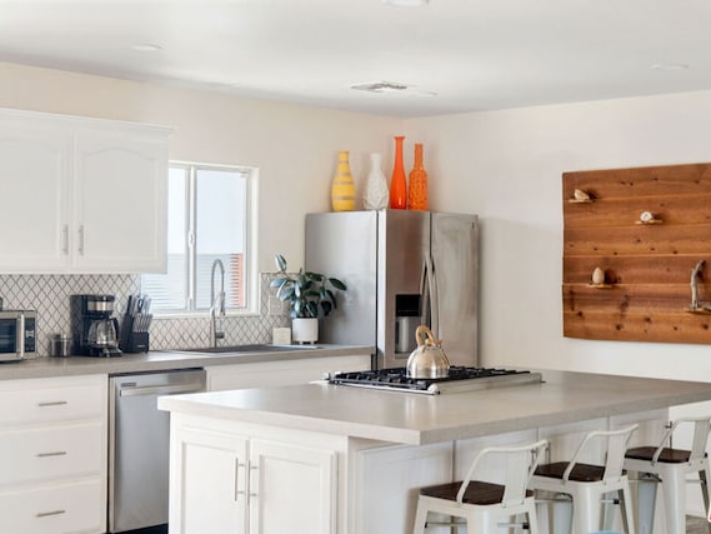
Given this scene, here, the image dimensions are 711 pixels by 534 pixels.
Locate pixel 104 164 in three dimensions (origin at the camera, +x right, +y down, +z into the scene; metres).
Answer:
(-1.27, -0.52, 5.78)

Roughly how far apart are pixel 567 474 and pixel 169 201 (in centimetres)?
326

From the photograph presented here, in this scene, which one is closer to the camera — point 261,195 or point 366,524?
point 366,524

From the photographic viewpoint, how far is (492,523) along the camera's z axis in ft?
12.1

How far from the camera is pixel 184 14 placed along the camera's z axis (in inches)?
181

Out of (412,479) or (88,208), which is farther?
(88,208)

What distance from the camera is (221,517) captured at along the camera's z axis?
404 cm

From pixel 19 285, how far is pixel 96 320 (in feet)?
1.39

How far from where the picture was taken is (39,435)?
17.0 feet

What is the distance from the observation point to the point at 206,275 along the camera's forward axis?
6819 millimetres

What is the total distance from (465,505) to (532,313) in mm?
3575

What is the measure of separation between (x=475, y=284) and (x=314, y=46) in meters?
2.54

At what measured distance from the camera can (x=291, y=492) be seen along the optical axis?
3792mm

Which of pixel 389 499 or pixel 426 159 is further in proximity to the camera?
pixel 426 159

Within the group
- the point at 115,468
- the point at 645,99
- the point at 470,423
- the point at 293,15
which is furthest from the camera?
the point at 645,99

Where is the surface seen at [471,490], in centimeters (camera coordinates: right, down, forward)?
(39, 76, 387)

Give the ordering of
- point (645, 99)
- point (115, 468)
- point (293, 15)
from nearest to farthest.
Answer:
point (293, 15)
point (115, 468)
point (645, 99)

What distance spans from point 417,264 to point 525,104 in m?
1.19

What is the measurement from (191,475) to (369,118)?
3.92 m

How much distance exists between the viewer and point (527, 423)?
3.77m

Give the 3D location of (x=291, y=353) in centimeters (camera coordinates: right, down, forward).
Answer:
(-35, 47, 629)

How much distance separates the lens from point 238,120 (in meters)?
6.82

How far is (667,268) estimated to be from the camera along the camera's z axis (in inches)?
255
